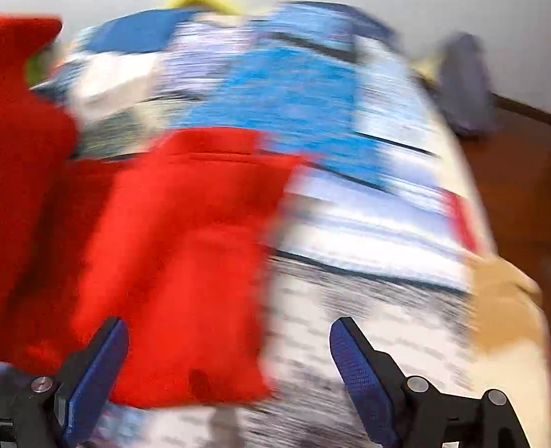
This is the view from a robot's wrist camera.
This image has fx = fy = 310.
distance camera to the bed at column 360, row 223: 29.3 centimeters
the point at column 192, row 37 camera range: 54.0 centimeters
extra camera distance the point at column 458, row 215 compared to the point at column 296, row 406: 15.1 centimeters
